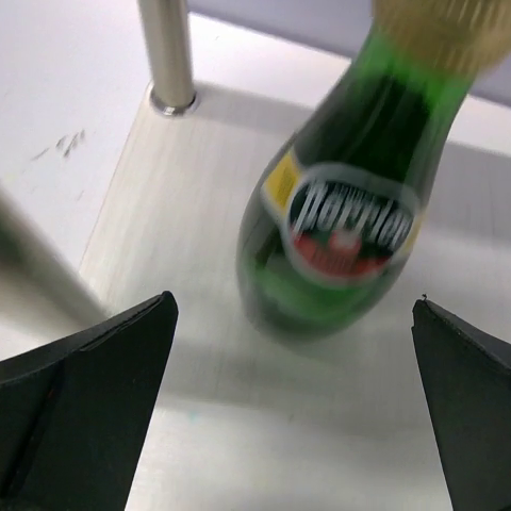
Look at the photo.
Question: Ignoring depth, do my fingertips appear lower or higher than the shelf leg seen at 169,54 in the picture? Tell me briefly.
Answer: In the picture, the fingertips appear lower than the shelf leg seen at 169,54.

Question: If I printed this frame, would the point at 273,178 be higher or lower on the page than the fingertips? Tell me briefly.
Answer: The point at 273,178 is higher in the frame.

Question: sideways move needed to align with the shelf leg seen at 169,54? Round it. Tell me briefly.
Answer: 7 cm left to line up with the shelf leg seen at 169,54.

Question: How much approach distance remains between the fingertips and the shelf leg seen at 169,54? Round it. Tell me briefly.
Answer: 15 cm or so.

